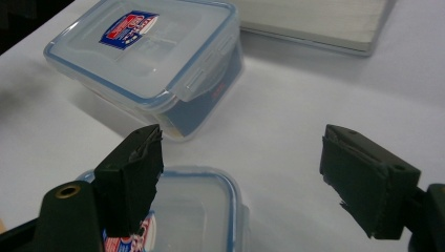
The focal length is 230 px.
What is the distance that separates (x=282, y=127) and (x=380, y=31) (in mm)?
135

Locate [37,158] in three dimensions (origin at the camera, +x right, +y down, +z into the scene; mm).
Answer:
(-212, 37, 259)

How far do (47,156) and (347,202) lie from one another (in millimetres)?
301

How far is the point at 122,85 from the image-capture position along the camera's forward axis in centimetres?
18.0

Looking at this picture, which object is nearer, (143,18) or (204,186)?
(204,186)

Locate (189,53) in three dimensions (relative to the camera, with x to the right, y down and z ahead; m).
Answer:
(-0.026, -0.057, 0.179)

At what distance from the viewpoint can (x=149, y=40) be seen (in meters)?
0.199

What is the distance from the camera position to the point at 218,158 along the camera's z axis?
7.94 inches

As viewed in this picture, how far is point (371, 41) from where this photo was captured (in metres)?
0.207

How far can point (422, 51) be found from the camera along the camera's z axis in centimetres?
20.4

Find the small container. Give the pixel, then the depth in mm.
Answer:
[193, 215], 128 mm

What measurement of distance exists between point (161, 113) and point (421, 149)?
193 mm

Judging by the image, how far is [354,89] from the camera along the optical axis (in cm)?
20.3

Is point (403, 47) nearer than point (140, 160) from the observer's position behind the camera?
No

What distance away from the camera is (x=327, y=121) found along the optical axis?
19.4 cm

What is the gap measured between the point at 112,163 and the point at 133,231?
0.023 meters

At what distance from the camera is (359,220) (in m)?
0.074

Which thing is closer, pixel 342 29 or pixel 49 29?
pixel 342 29
